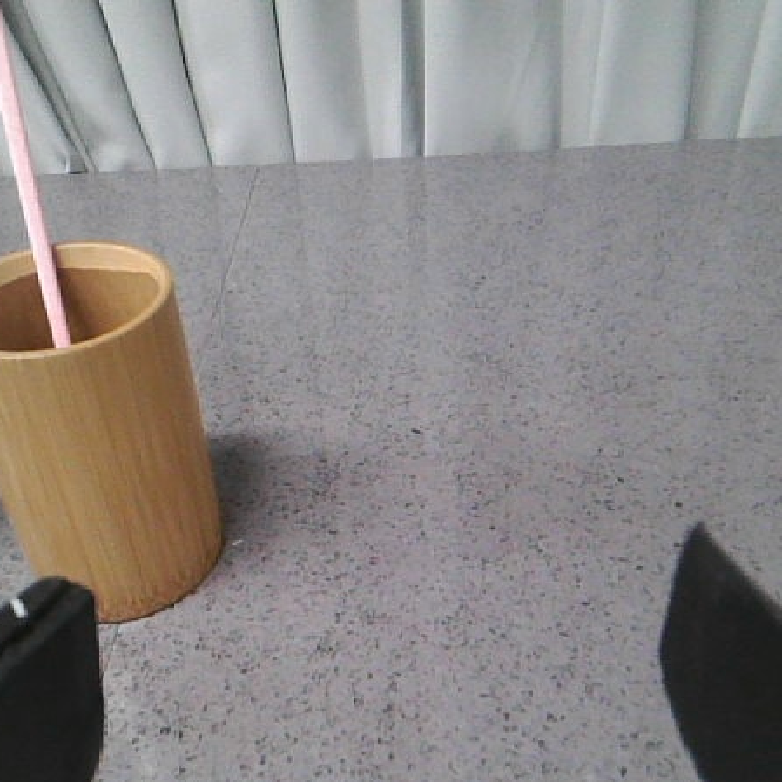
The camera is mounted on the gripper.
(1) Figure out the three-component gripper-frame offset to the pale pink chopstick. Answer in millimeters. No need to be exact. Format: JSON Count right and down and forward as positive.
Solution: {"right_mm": -134, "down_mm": -54, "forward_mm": 239}
